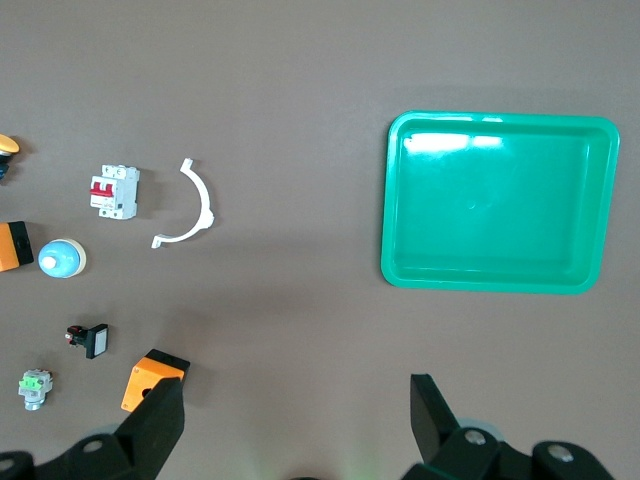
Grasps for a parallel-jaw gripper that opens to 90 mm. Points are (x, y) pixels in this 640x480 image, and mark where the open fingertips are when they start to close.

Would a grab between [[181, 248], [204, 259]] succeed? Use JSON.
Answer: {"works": false, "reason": "misses"}

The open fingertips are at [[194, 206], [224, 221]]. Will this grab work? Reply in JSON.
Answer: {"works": true}

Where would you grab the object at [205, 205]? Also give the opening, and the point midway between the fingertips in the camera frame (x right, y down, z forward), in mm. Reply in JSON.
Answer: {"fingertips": [[195, 215], [219, 226]], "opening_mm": 41, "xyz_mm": [-182, -32, 612]}

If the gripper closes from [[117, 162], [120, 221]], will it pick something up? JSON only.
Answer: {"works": true}

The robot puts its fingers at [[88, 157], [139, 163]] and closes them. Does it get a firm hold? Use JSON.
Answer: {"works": false, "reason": "slips"}

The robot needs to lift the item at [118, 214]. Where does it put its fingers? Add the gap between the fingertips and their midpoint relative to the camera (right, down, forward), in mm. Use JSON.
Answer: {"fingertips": [[89, 192], [140, 195]], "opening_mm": 80, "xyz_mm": [-313, -72, 580]}

